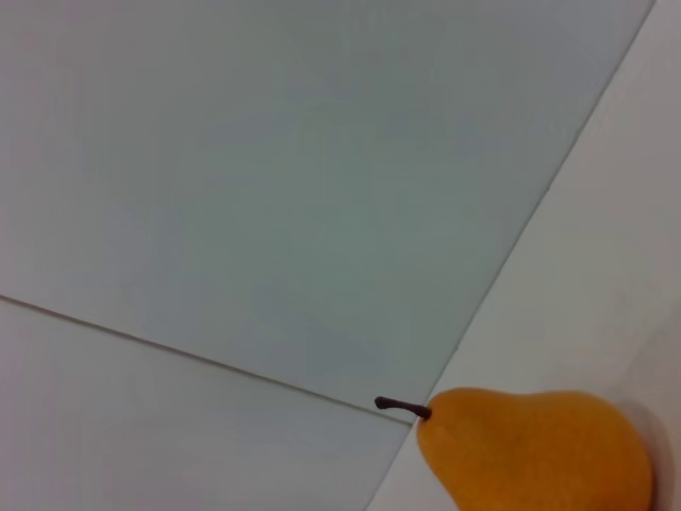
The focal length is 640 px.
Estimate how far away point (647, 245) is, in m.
0.280
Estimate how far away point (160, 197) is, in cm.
41.5
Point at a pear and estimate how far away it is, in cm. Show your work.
Location: (537, 448)
Endpoints: (420, 449), (645, 449)
Apparent size = 645 - 420 = 225 px
True size ≈ 7.7 cm
Depth = focal length × true size / apparent size = 640 × 7.7 / 225 = 21.9 cm
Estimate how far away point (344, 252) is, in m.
0.428
